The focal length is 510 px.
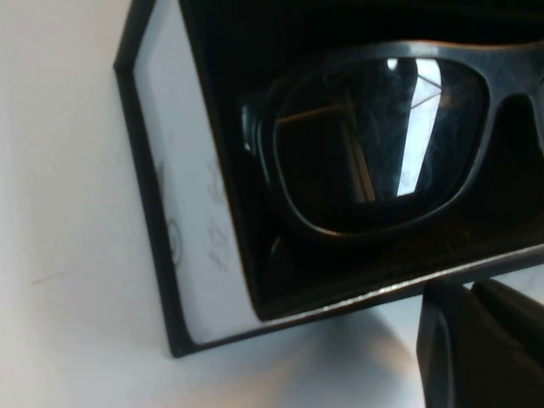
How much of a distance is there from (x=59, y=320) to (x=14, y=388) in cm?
1.7

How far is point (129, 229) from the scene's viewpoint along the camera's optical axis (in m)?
0.140

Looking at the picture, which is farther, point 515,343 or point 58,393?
point 58,393

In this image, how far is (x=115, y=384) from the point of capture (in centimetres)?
12.7

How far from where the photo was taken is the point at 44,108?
0.140m

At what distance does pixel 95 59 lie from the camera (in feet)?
0.494

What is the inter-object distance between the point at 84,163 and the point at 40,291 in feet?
0.117

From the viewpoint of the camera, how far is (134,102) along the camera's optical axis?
148 millimetres

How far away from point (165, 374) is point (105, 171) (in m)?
0.057

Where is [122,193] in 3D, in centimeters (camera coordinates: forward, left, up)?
(14.2, 4.0, 0.5)

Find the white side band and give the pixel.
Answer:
(189, 212)

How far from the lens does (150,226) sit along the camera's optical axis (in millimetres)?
141

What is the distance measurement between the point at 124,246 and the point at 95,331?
0.075 feet

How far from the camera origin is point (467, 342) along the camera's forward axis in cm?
8.7

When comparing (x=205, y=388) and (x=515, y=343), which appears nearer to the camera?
(x=515, y=343)

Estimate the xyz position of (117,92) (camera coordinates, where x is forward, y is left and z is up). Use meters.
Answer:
(0.151, 0.044, 0.035)

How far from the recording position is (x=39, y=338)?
124 millimetres
